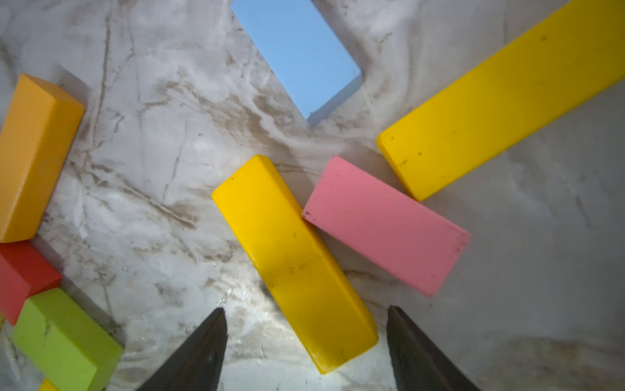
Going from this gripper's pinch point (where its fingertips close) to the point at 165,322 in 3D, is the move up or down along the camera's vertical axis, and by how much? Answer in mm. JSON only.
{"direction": "down", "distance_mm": 18}

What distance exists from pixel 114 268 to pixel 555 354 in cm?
22.4

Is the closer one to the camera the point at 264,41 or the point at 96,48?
the point at 264,41

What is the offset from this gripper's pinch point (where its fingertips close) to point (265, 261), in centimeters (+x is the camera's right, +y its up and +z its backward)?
(-2.0, 2.3, -0.2)

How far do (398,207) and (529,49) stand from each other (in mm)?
67

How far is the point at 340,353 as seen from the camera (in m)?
0.092

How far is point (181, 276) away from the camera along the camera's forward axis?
124 mm

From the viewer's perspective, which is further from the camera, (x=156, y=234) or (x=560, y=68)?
(x=156, y=234)

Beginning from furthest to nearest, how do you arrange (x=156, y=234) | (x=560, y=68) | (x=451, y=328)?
(x=156, y=234)
(x=451, y=328)
(x=560, y=68)

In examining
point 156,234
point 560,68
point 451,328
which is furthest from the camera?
point 156,234

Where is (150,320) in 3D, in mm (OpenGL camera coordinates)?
(-92, -69, -129)

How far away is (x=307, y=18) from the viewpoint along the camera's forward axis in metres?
0.090

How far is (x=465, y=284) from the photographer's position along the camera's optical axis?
0.095 metres

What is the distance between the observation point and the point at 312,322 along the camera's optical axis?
94 mm

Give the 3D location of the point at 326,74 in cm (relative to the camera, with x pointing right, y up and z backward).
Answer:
(0.8, 4.5, -8.9)

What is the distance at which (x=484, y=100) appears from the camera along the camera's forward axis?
0.079 metres

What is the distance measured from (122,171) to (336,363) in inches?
5.88

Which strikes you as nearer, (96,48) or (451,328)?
(451,328)

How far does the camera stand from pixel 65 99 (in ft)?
0.409

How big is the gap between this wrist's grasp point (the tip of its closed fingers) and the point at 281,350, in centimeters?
3.4

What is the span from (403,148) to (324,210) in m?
0.039

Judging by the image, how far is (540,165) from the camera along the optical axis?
88 mm

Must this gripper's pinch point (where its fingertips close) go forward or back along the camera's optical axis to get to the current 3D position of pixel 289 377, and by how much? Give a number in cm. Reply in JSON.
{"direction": "forward", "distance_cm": 1.8}

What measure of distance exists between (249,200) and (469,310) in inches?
4.18

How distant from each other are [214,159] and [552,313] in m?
0.165

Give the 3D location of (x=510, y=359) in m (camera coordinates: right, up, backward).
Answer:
(0.086, -0.066, -0.093)

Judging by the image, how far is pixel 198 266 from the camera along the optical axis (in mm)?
121
